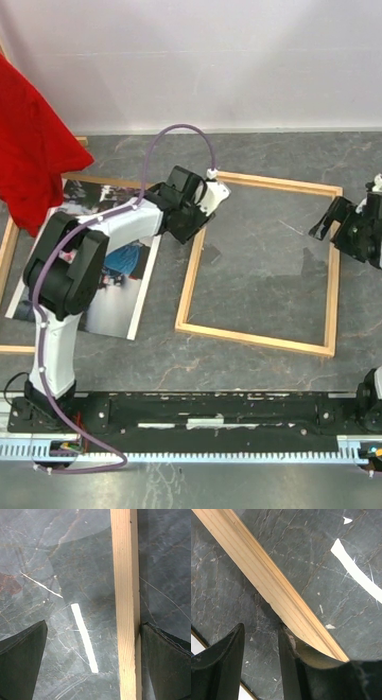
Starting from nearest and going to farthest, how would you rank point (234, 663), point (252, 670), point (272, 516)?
point (234, 663)
point (272, 516)
point (252, 670)

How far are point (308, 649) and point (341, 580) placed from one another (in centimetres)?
7.1

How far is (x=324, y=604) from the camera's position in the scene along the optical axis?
0.144 metres

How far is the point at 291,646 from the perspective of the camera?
0.303 feet

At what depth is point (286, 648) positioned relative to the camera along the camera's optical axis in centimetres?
9.7

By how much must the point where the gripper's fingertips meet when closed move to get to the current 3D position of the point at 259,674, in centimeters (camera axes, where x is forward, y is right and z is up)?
(2.1, -0.5, -5.0)

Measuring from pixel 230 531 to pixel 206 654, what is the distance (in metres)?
0.088

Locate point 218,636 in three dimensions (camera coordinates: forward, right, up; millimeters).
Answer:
(159, -65, -31)

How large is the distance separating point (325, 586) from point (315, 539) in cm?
3.6

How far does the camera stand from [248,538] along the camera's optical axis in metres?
0.126

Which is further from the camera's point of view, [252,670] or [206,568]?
[252,670]

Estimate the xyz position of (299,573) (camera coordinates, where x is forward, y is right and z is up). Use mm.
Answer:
(138, 9, 25)

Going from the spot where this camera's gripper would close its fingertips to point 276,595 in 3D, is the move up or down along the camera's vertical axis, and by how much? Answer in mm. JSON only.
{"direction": "up", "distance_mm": 26}

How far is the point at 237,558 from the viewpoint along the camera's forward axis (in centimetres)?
12.6

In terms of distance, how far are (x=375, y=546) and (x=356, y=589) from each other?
32 mm

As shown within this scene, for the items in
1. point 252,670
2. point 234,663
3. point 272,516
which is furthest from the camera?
point 252,670

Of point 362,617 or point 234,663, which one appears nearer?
point 234,663

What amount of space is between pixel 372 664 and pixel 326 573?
10.9 centimetres

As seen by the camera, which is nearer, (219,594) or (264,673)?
(219,594)

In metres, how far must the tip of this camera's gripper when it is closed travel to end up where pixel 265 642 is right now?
0.019

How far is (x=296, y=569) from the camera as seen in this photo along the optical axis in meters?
0.137

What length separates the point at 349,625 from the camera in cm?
14.8

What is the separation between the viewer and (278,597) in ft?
0.436

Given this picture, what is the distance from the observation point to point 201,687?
0.048 meters

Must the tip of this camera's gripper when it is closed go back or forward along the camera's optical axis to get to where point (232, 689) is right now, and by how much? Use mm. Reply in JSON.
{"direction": "back", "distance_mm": 62}

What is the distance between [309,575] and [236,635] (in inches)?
2.88

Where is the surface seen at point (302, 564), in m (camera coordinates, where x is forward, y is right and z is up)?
(0.136, 0.012, 0.031)
